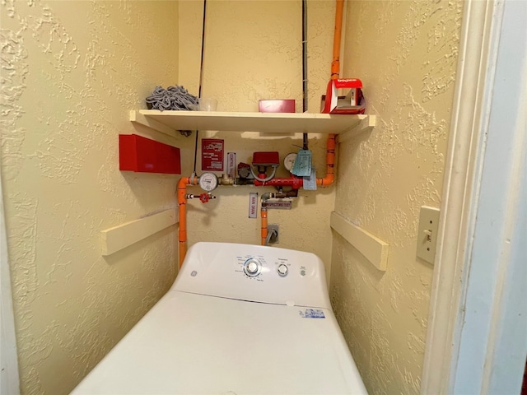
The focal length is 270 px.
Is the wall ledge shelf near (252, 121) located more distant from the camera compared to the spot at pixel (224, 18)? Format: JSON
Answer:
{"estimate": false}
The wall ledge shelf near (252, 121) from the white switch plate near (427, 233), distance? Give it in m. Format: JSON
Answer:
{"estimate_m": 0.675}
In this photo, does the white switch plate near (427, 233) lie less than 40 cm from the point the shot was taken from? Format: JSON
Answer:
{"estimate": false}
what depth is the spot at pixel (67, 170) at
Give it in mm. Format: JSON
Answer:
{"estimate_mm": 676}
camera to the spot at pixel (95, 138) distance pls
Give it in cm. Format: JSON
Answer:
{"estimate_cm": 74.6}
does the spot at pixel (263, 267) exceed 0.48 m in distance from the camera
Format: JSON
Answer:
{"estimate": true}
